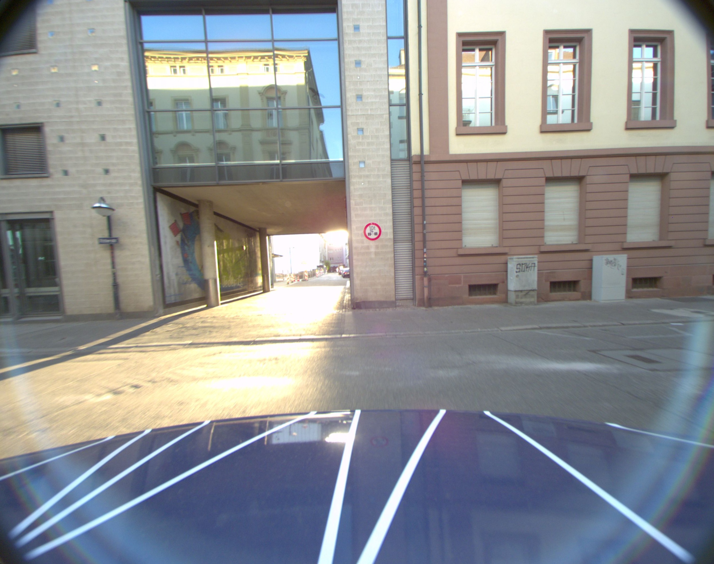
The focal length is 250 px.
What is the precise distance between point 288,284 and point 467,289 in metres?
20.7

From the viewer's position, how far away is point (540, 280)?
8.07 metres

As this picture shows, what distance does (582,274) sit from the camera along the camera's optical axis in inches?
319

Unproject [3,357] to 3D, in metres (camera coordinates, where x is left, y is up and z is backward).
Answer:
(7.67, -1.57, -5.42)

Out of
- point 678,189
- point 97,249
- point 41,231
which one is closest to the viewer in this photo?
point 97,249

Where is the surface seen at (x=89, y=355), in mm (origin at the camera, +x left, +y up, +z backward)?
(5827, -1535, -5439)

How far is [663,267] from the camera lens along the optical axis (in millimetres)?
8209

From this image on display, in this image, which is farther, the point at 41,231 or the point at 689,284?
the point at 41,231

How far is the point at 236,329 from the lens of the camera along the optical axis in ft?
22.7

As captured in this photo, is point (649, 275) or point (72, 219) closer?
point (72, 219)

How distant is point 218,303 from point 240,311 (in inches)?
49.7

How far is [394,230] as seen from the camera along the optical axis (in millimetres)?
8109

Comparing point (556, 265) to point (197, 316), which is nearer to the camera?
point (556, 265)

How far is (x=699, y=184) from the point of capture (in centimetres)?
803

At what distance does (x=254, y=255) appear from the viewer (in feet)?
53.5

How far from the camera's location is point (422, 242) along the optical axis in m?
7.93

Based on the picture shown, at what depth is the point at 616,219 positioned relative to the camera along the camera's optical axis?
803 cm

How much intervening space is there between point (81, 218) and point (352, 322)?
8.83 meters

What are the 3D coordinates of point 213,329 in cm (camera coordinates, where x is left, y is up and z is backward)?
(422, -130, -728)

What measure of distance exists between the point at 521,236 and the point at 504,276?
1371 mm

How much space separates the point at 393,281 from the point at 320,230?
11214 mm

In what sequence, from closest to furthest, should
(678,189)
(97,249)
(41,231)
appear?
(97,249)
(678,189)
(41,231)

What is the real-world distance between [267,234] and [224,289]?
5726mm
